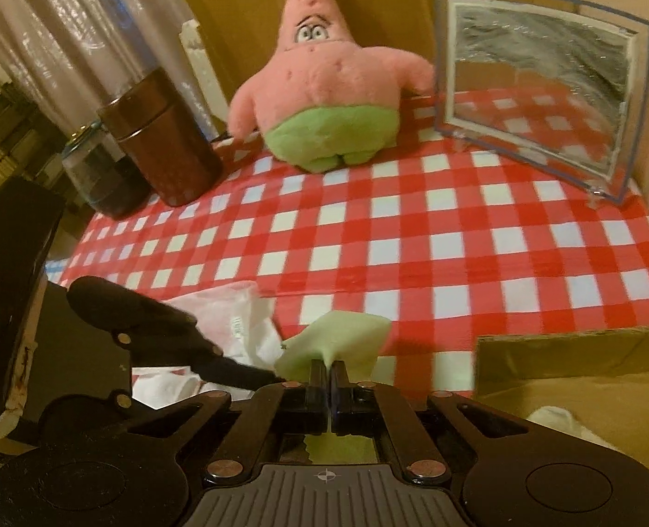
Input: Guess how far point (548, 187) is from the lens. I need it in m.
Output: It's about 0.271 meters away.
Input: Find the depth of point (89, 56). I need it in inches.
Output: Looks like 45.5 inches.
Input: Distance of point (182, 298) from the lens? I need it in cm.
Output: Depth: 32.6 centimeters.
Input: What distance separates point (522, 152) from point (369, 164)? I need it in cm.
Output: They're about 16.4 centimeters apart.
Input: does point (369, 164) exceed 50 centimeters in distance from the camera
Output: No
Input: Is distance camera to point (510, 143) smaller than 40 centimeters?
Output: Yes
